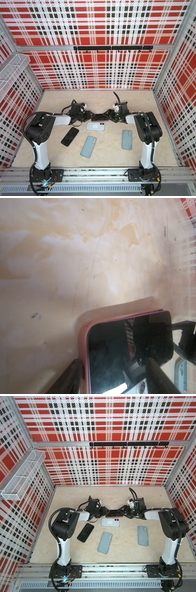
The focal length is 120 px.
Q: How would the gripper need to translate, in its own coordinates, for its tips to touch the pink phone case at (83, 340)?
A. left 2.3 centimeters, up 1.8 centimeters, forward 0.9 centimeters
B. right 2.3 centimeters, up 1.8 centimeters, forward 0.9 centimeters
A: A. left 2.3 centimeters, up 1.8 centimeters, forward 0.9 centimeters
